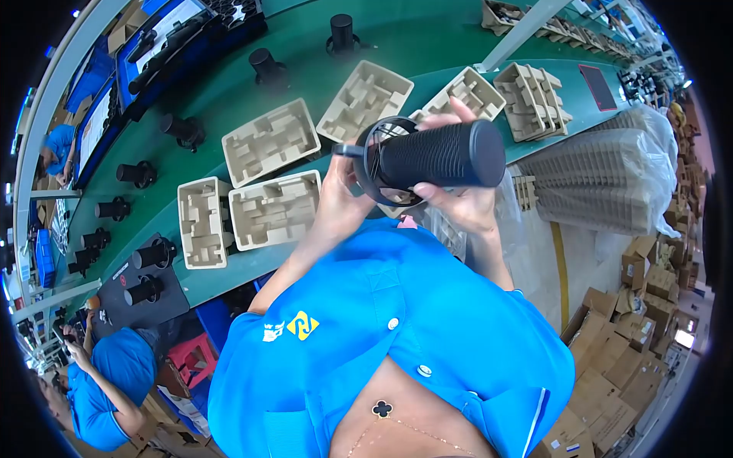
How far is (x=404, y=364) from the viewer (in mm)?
148

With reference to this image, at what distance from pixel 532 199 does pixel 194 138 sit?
1.774 metres

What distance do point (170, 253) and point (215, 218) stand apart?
0.259 metres

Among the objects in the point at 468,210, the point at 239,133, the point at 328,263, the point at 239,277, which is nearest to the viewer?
the point at 468,210

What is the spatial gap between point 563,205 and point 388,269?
1.518 metres

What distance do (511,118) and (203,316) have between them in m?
1.669

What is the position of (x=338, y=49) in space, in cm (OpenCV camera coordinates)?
(-7.6, -49.9, 51.2)

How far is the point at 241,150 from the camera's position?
0.517m

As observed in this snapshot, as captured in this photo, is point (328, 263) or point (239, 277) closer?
point (328, 263)

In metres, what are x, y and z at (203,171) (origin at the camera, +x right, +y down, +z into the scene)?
(-0.481, -0.173, 0.561)

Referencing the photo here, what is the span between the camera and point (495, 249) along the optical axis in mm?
260

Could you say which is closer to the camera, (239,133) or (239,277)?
(239,133)

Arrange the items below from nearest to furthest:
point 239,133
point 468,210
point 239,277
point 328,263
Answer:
point 468,210
point 328,263
point 239,133
point 239,277

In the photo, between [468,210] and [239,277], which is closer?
[468,210]

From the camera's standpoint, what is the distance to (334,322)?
0.613ft

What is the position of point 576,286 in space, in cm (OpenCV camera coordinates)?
(188.4, 50.3, 142.9)

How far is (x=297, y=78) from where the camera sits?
63.9 cm

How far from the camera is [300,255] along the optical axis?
29.7 centimetres

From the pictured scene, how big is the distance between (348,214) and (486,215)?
0.157m

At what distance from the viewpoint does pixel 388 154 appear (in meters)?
0.235

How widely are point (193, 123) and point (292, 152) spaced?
36.5 cm

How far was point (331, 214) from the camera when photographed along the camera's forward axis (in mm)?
276

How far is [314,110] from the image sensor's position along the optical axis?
2.249 ft
